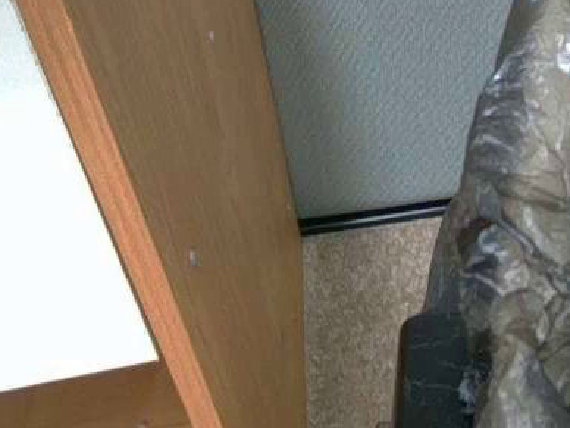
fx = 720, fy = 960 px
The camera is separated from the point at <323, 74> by 653 mm.
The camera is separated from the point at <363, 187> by 725 mm.
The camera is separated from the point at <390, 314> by 657 mm.
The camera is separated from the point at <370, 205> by 720 mm.
